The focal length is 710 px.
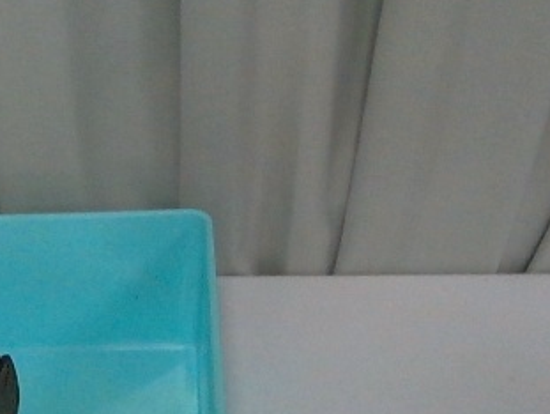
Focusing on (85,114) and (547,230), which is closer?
(85,114)

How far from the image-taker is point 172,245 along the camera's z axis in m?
0.431

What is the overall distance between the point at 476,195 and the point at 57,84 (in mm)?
296

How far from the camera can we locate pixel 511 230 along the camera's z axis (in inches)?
21.32

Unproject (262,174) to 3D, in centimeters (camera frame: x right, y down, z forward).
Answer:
(-0.9, -2.2, 48.4)

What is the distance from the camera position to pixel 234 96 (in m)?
0.444

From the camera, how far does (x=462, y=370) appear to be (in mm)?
475

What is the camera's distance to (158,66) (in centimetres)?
43.9

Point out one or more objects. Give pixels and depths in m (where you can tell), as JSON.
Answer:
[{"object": "curtain", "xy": [402, 7], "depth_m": 0.420}, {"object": "turquoise bin", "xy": [15, 308]}]

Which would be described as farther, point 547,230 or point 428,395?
point 547,230

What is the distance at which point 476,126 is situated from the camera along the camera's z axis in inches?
18.61

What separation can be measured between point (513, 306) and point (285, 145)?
0.701ft

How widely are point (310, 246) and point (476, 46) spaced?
184mm

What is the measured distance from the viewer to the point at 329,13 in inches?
16.68

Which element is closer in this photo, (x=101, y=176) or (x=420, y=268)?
(x=101, y=176)

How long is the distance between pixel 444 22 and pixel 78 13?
0.217 meters

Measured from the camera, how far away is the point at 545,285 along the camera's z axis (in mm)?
558

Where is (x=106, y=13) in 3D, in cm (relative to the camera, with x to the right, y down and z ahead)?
(-10.0, -11.5, 41.3)
